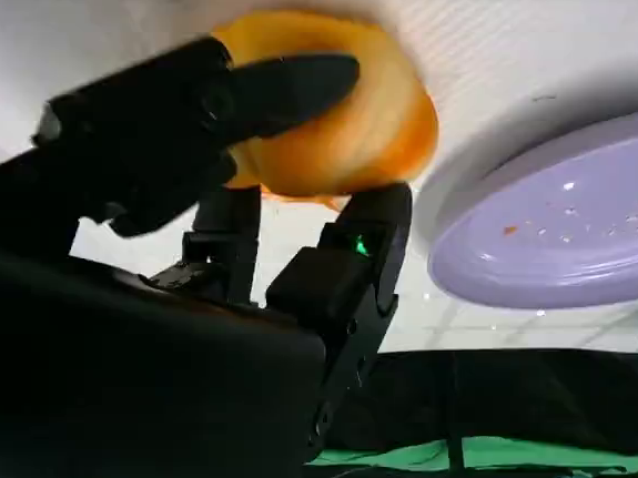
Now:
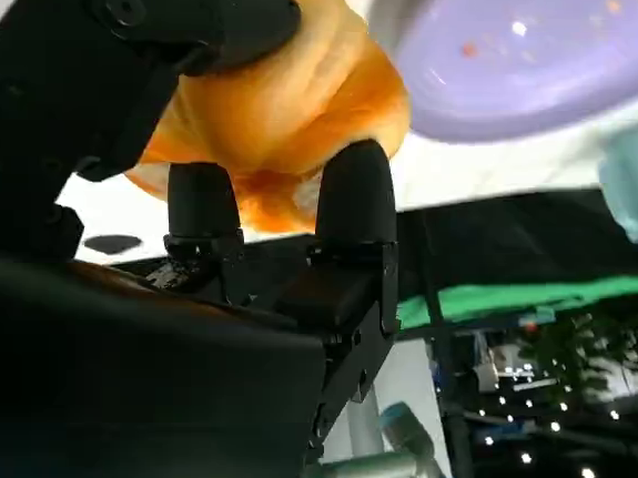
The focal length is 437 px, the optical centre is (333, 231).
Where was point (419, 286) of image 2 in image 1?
[442, 428]
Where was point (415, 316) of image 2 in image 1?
[435, 459]
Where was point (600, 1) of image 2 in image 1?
[636, 205]
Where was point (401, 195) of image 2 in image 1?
[432, 337]
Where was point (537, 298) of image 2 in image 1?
[573, 462]
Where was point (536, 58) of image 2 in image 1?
[575, 241]
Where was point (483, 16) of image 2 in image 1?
[525, 206]
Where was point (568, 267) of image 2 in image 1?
[609, 433]
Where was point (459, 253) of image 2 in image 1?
[488, 398]
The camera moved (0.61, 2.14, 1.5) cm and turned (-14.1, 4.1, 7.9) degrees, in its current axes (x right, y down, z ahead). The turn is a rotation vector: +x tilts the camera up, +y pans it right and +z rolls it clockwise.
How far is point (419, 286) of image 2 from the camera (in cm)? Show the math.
Same point in image 1: (442, 428)
Lens distortion: small
Without the rotation = (442, 428) rotated by (14.1, -4.1, -7.9) degrees = (420, 295)
Shift in y = 295 − 286 = 9 px, too small to triangulate
Depth ≈ 80.0 cm
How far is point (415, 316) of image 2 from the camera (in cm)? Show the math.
Same point in image 1: (435, 459)
Lens distortion: small
Without the rotation = (435, 459) rotated by (14.1, -4.1, -7.9) degrees = (416, 321)
Shift in y = 321 − 316 = 5 px, too small to triangulate
Depth ≈ 83.8 cm
